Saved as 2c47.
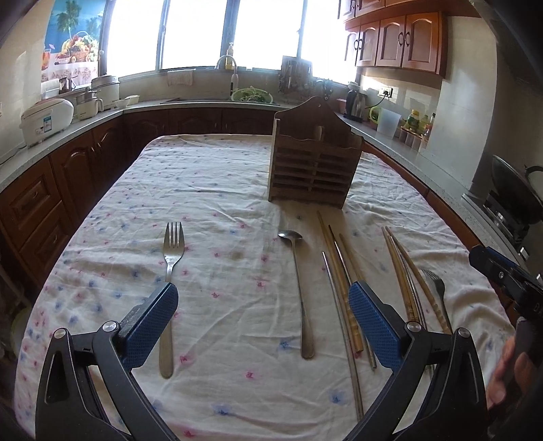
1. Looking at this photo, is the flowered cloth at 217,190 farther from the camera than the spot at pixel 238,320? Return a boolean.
true
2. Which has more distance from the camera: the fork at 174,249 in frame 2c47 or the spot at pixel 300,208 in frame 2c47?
The more distant is the spot at pixel 300,208 in frame 2c47.
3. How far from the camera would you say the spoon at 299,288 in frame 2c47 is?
That's 22.3 cm.
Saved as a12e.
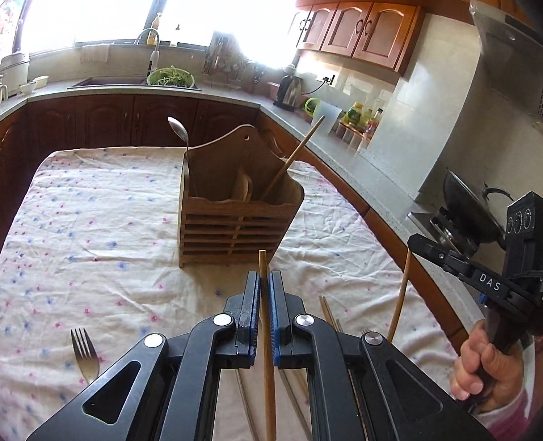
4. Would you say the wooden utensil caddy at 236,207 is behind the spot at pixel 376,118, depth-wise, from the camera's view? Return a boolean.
false
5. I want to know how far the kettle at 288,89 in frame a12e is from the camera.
Its depth is about 123.4 cm.
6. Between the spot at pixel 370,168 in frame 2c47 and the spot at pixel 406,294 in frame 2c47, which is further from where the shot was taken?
The spot at pixel 370,168 in frame 2c47, it's more distant.
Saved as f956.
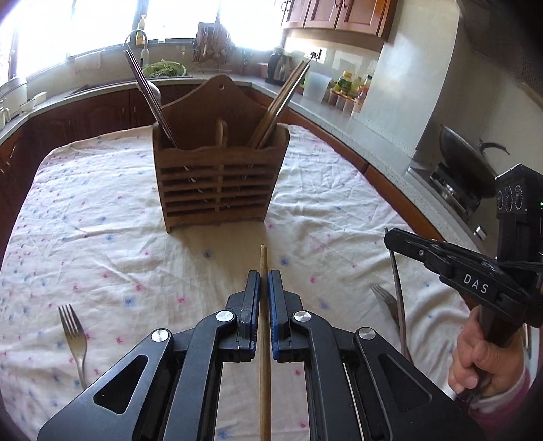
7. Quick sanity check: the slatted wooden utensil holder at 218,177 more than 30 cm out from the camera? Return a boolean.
false
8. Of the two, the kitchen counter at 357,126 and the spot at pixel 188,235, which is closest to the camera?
The closer one is the spot at pixel 188,235.
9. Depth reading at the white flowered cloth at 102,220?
The depth is 22.6 cm.
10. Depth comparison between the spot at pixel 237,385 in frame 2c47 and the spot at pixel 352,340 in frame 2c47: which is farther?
The spot at pixel 352,340 in frame 2c47, it's more distant.
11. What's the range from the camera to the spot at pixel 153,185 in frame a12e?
Estimated at 39.3 cm.
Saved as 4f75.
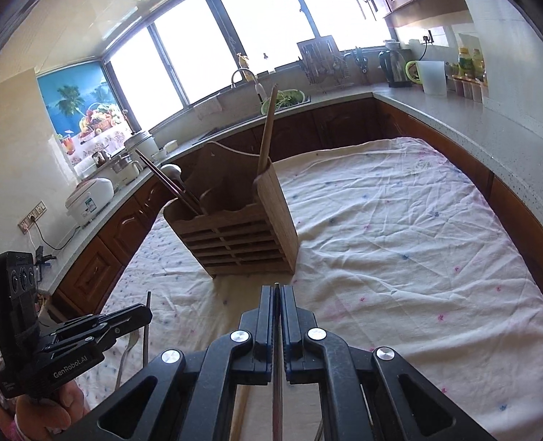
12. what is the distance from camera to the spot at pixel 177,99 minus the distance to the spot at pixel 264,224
The spot at pixel 177,99 is farther by 155.5 cm.
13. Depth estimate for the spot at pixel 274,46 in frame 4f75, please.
Maybe 141.5 cm.
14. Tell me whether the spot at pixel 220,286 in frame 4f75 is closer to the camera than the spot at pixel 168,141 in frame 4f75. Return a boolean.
true
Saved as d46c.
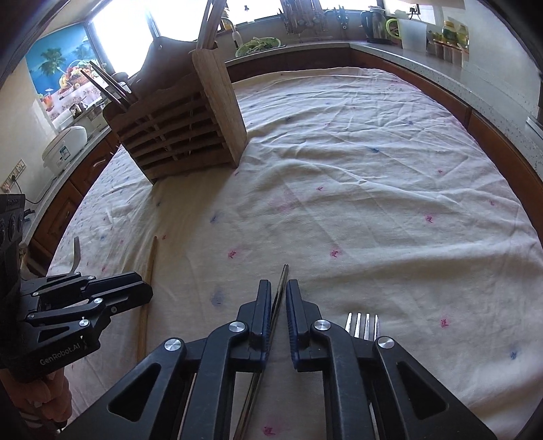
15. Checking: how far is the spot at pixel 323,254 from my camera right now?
I'd say 13.7 cm.
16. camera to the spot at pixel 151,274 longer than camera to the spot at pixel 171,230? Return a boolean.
false
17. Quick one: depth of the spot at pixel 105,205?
That's 27.3 cm.
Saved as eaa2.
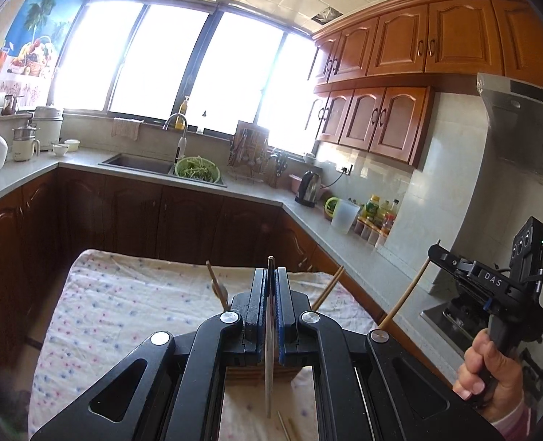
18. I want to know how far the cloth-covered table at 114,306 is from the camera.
It's 35.5 cm away.
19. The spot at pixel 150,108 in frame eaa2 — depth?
About 150.3 cm from the camera.
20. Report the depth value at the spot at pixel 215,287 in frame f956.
Roughly 21.4 cm.
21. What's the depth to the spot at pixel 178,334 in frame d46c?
Around 12.4 cm.
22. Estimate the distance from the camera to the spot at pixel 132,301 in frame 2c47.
Roughly 17.9 cm.
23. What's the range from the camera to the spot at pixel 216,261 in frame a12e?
Its depth is about 30.6 cm.
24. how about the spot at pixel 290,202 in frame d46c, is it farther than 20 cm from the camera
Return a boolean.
false
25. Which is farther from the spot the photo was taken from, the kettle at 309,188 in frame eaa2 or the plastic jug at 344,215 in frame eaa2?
That would be the kettle.
